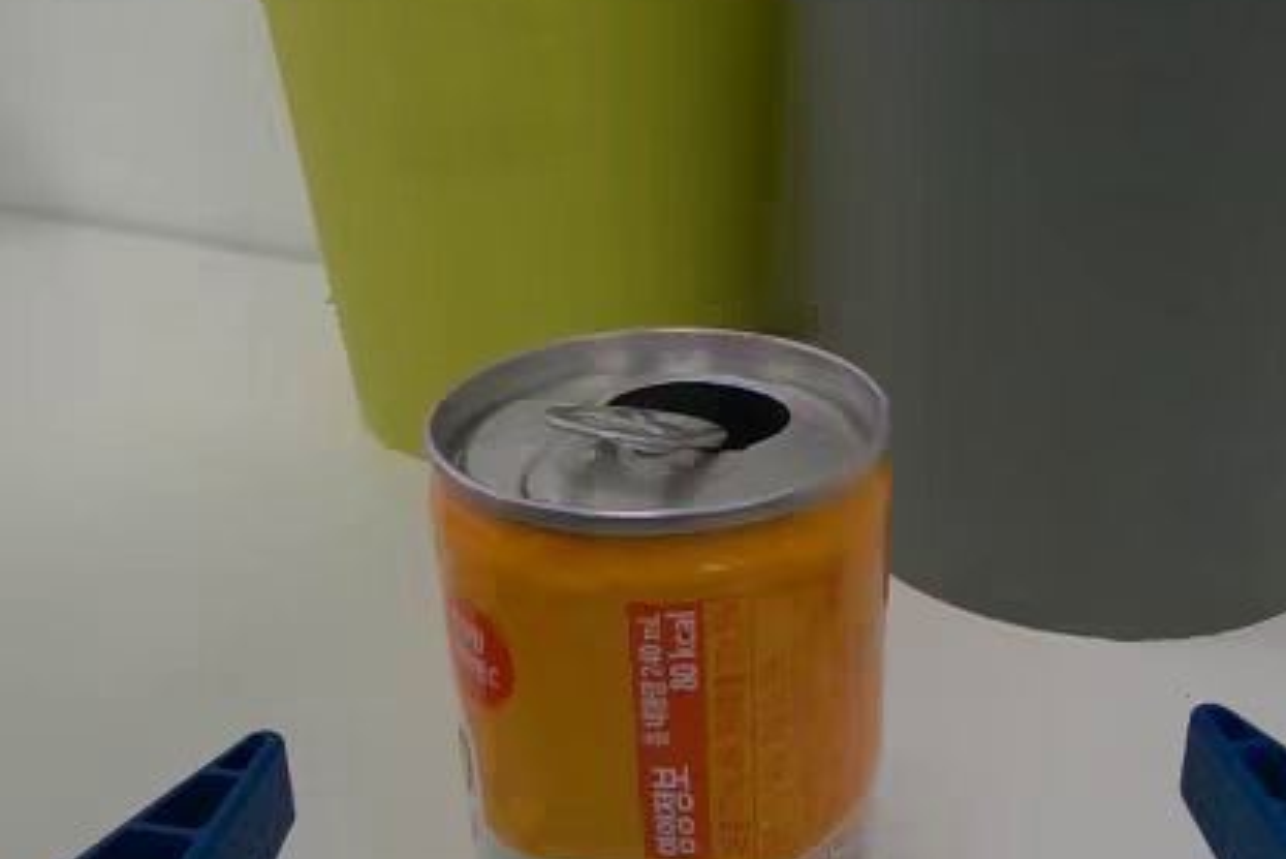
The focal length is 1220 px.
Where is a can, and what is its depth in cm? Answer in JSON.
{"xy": [670, 832], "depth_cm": 12.8}
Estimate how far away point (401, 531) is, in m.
0.386
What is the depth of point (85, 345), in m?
0.551
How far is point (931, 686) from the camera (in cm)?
30.6
